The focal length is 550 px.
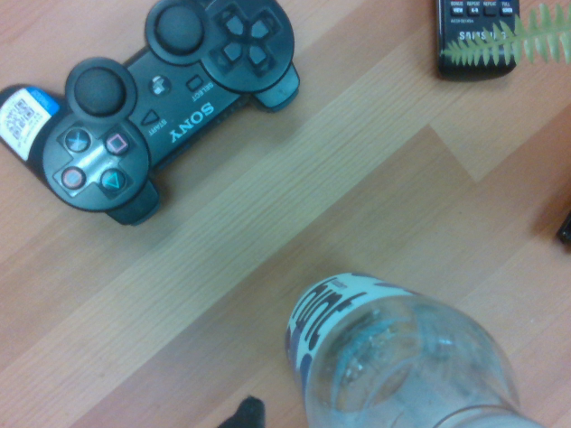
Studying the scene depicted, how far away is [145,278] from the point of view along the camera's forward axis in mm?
294

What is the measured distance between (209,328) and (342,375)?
121mm

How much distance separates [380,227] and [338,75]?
90 millimetres

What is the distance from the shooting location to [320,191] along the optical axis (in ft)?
1.004

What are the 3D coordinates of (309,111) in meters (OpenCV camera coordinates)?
(0.013, -0.058, 0.308)

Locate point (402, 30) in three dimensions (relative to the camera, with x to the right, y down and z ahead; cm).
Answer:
(6.7, -10.6, 31.6)

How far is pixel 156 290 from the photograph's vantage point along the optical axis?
11.57 inches

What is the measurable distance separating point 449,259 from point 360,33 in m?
0.138

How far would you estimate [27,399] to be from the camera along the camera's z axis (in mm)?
285

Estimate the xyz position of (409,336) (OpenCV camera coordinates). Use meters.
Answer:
(0.043, 0.042, 0.189)

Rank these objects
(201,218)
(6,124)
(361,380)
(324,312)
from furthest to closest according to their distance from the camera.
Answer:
(201,218) → (6,124) → (324,312) → (361,380)

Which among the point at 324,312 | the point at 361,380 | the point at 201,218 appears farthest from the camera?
the point at 201,218

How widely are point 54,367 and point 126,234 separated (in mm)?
77

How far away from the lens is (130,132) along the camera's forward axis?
10.06 inches

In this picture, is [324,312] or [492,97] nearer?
[324,312]

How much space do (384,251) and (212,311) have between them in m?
0.101

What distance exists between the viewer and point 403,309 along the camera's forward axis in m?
0.203

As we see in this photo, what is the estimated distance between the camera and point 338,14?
0.312 metres

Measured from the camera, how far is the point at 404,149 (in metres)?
0.312

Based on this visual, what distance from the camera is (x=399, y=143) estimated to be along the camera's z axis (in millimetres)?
312

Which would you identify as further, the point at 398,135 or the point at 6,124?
the point at 398,135

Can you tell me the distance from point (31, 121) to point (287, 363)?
0.581 feet
